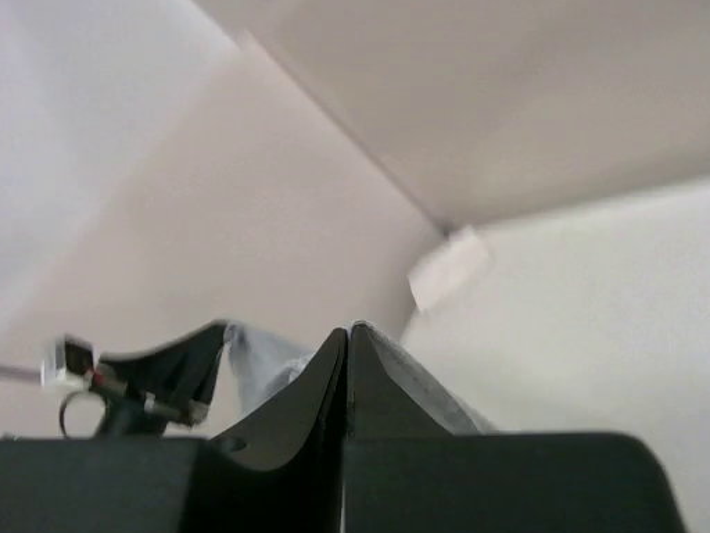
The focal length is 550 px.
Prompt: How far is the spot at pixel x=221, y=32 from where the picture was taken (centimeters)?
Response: 94.6 cm

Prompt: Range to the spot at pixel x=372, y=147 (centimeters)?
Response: 106.3 cm

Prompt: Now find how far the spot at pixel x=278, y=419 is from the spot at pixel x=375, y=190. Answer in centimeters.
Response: 107.1 cm

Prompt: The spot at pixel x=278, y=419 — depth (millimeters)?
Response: 87 mm

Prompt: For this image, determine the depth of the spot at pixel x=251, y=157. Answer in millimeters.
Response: 978 mm

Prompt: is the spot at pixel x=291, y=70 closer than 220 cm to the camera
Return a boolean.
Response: True

